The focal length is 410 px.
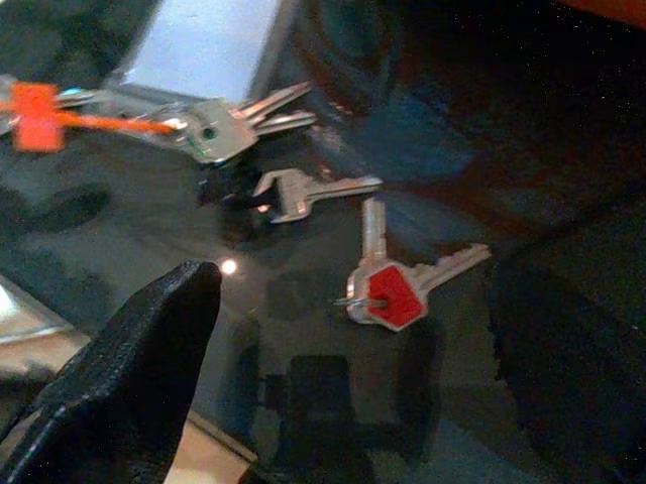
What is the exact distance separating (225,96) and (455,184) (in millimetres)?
95

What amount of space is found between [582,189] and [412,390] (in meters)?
0.100

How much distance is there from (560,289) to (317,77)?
127mm

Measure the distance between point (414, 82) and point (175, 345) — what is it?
142mm

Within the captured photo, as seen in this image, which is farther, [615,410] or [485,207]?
[485,207]

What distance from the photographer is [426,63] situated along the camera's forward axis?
0.565 ft

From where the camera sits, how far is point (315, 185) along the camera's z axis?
14.7 cm

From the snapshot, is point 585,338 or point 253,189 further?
point 253,189

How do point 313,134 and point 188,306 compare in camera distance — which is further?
point 313,134

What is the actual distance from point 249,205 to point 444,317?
0.076 meters

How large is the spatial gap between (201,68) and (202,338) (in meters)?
0.119

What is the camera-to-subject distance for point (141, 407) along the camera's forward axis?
0.211 feet

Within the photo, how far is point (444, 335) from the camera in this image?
0.438 feet

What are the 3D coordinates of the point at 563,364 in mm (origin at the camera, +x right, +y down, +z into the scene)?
(43, 22, 71)

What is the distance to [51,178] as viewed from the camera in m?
0.152

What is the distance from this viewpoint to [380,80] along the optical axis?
16.9 centimetres

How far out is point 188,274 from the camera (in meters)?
0.086

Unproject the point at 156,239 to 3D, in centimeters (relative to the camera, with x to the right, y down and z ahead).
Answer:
(-5.9, 0.0, 14.5)

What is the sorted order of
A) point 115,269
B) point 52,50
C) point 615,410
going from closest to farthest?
point 615,410 < point 115,269 < point 52,50

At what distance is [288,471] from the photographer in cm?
12.3

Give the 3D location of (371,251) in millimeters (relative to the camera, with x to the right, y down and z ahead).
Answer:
(17, 4, 138)

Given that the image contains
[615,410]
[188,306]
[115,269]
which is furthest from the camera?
[115,269]

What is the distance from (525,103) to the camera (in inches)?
6.49
